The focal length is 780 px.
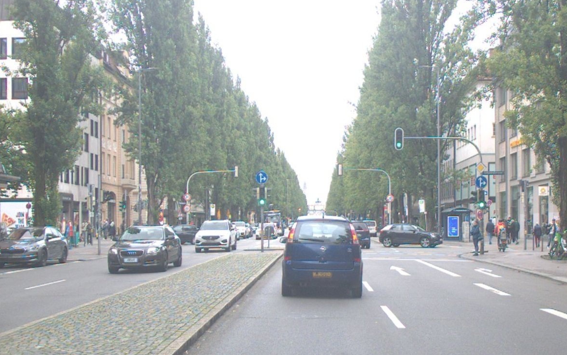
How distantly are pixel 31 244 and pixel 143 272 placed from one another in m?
6.84

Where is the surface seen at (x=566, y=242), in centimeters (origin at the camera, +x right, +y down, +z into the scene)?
(1136, 246, 3089)

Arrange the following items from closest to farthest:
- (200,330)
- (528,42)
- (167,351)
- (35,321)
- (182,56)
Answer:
(167,351)
(200,330)
(35,321)
(528,42)
(182,56)

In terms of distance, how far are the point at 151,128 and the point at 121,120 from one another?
4.71 metres

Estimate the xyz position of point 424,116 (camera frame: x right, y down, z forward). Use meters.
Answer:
(12.65, -5.20, 70.00)

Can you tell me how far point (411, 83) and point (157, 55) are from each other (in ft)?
79.0

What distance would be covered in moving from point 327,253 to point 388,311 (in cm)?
232

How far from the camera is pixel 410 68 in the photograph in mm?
73423

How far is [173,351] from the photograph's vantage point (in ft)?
27.1

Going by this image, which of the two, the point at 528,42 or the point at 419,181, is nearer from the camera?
the point at 528,42

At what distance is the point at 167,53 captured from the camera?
74.6m

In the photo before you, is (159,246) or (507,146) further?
(507,146)

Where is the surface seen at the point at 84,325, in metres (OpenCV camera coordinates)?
(-2.68, 1.90, 10.59)

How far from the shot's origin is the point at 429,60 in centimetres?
7493

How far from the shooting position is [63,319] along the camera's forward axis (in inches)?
445

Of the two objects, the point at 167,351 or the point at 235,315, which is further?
the point at 235,315

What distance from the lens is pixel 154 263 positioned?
80.4 feet

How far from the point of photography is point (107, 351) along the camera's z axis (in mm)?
8239

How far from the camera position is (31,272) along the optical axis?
26.2 meters

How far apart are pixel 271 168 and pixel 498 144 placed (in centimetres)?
4218

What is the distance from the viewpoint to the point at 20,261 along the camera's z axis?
2878 cm

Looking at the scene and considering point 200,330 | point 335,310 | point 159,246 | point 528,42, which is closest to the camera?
point 200,330

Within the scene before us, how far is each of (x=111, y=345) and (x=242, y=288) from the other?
292 inches
